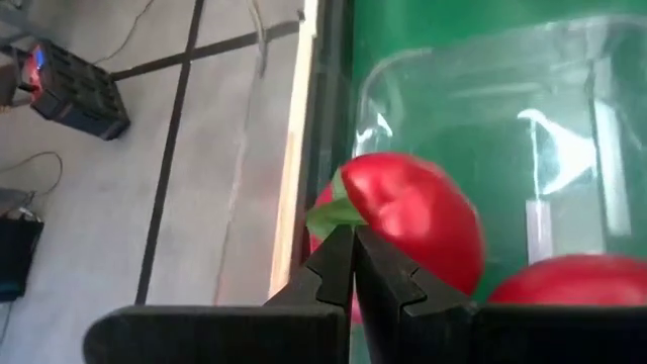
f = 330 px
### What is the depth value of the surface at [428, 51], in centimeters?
about 18.6 centimeters

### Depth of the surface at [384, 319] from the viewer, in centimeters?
about 7.0 centimeters

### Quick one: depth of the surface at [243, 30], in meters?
about 1.604 meters

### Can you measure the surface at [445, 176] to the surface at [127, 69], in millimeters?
about 2382 millimeters

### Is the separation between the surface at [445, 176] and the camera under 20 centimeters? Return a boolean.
true

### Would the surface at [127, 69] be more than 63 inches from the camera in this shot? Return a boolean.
true

